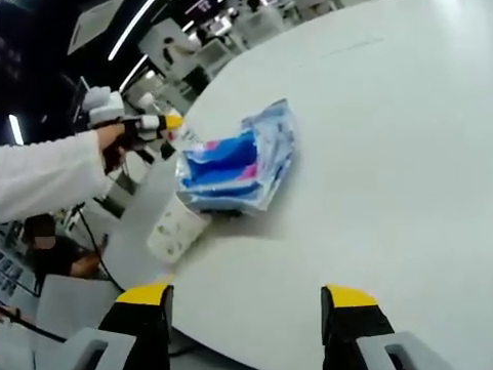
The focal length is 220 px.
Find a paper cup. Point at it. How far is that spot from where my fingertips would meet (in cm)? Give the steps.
Where the fingertips would meet: pixel (260, 272), depth ≈ 12.8 cm
Paper cup: pixel (180, 225), depth ≈ 25.1 cm
Ahead = object depth − fingertip depth = 25.1 − 12.8 = 12.3 cm
Right of the fingertips ≈ -8.6 cm
Down from the fingertips ≈ -0.5 cm
Total distance = √(ahead² + right² + down²) = √(12.3² + (-8.6)² + (-0.5)²) = 15.0 cm
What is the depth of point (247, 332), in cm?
16.5
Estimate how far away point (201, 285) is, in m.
0.235
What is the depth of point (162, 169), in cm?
57.9
